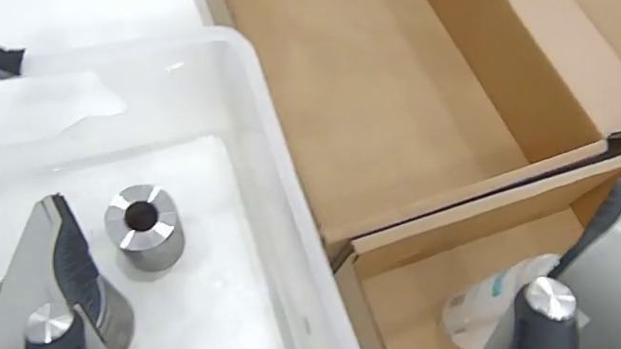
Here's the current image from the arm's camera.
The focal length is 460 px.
[request] Pushing the cylinder at column 144, row 232 rightward: does that bring it nearer the image centre?
A. yes B. no
[reply] A.
[request] When the cylinder at column 144, row 232 is dragged toward the photo's centre, which side of it leads, left or right?
A. left B. right
[reply] B.
